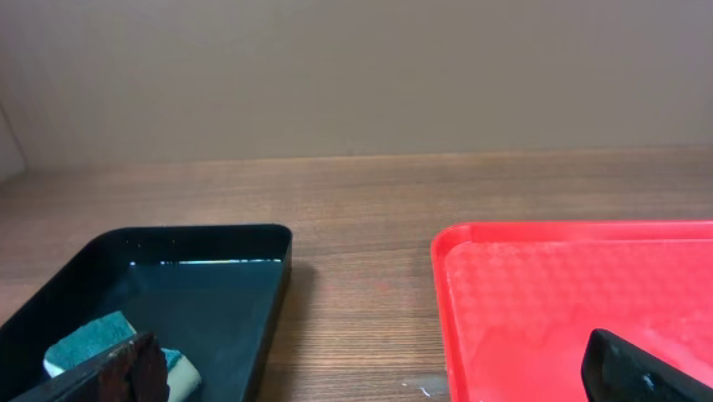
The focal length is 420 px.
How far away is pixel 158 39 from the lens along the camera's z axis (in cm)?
55.7

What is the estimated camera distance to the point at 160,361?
96 mm

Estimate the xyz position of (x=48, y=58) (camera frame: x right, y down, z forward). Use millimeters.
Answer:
(-412, -190, 577)

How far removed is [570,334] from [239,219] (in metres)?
0.35

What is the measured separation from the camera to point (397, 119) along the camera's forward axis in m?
0.59

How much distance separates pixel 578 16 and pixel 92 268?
0.61 m

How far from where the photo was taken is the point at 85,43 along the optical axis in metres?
0.56

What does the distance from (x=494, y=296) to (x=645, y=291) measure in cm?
12.6

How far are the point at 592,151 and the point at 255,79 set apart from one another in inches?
19.08

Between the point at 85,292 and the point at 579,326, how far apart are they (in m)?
0.41

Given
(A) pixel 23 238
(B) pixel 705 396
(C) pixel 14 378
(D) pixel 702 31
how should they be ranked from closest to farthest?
(B) pixel 705 396
(C) pixel 14 378
(A) pixel 23 238
(D) pixel 702 31

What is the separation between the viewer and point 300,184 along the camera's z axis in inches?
21.67

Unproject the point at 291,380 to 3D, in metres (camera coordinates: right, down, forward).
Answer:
(-0.045, 0.124, 0.289)

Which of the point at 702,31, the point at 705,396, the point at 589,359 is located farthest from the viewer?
the point at 702,31

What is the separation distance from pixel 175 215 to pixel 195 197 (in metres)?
0.05

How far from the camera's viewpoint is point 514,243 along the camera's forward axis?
1.319 feet

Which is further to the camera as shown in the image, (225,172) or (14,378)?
(225,172)

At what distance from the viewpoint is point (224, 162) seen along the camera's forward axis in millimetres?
630

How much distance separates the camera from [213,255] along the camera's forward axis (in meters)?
0.40

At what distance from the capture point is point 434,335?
0.32m

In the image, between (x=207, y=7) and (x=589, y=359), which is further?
(x=207, y=7)

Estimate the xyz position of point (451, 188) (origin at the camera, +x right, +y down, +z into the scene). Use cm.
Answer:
(11.8, -1.6, 51.8)

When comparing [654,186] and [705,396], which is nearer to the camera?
[705,396]
